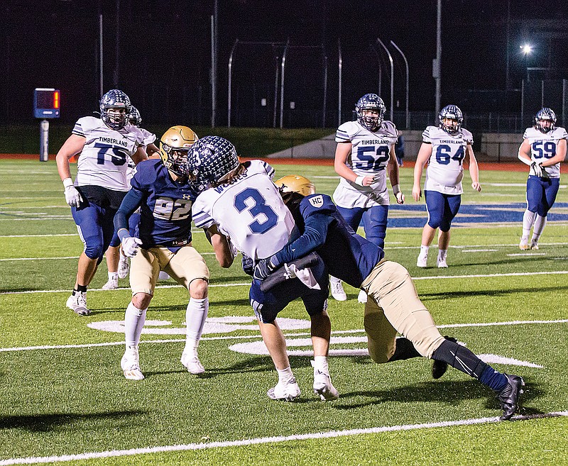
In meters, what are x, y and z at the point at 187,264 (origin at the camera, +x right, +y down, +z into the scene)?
(-0.61, 0.20, 12.32)

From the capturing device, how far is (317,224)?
9.75 meters

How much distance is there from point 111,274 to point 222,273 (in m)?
2.67

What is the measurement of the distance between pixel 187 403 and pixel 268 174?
136 centimetres

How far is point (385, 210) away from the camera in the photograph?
18.1m

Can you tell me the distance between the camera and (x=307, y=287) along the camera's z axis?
10.1 meters

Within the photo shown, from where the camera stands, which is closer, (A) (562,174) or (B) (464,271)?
(B) (464,271)

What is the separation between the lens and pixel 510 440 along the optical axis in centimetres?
921

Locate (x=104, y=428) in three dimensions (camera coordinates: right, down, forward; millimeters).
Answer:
(-878, 960, 9609)

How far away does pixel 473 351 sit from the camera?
13305mm

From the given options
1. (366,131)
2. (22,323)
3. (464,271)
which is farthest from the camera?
(464,271)

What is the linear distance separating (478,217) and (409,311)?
25.3m

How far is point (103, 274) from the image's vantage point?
2153 centimetres

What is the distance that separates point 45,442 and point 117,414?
3.27ft

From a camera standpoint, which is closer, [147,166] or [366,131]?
[147,166]

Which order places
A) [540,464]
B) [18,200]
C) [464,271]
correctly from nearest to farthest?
[540,464] < [464,271] < [18,200]

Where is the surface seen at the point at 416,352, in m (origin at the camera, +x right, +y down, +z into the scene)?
(0.72, 0.66, 10.72)

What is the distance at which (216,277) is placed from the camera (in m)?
21.0

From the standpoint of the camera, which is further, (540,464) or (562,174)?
(562,174)

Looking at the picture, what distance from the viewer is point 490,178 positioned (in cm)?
6003

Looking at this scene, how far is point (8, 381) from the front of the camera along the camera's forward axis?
11555 mm

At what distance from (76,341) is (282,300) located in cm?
409

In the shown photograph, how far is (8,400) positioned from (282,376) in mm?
1513
